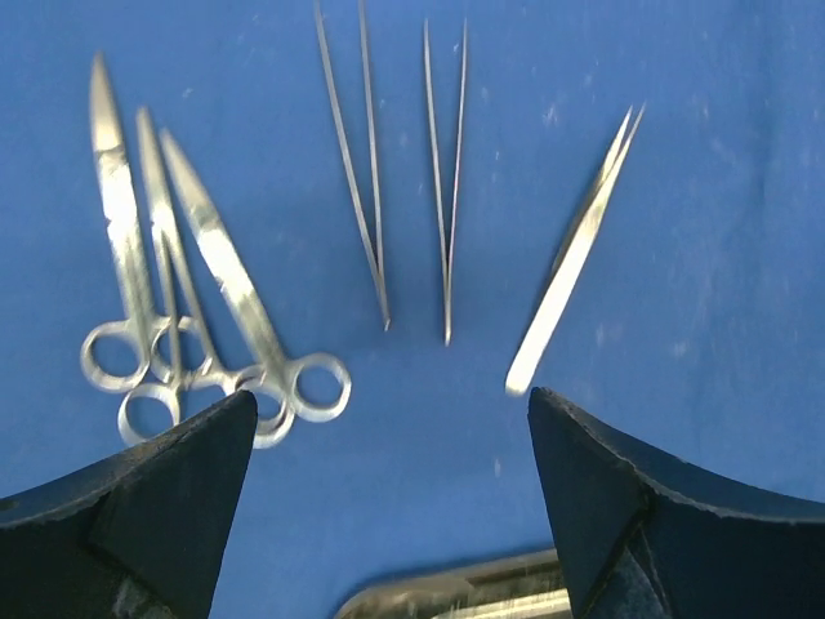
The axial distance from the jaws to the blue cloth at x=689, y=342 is 6.3cm.
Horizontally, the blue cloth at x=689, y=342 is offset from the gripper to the right.
